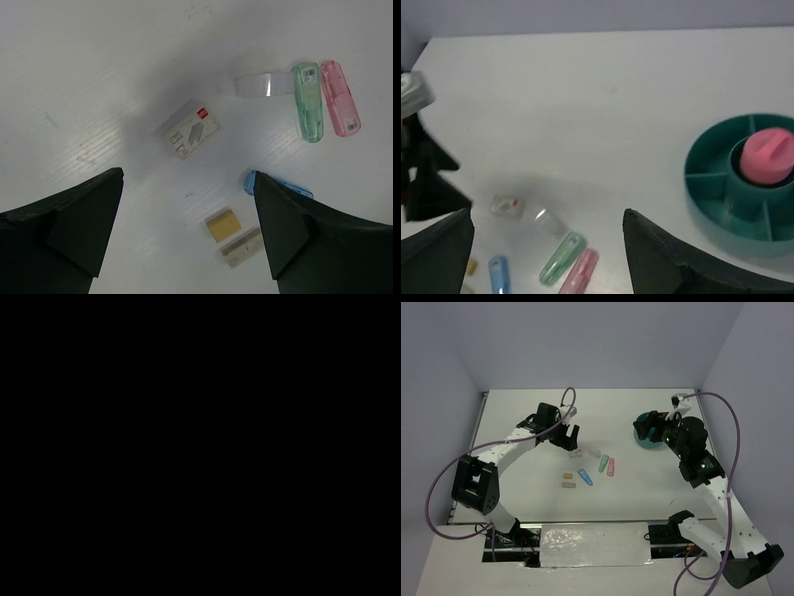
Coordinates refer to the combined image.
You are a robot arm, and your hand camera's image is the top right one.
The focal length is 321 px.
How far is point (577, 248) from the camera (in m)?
0.449
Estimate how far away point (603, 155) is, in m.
0.512
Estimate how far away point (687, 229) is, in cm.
41.5
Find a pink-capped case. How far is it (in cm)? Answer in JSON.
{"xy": [772, 155], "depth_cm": 26.8}
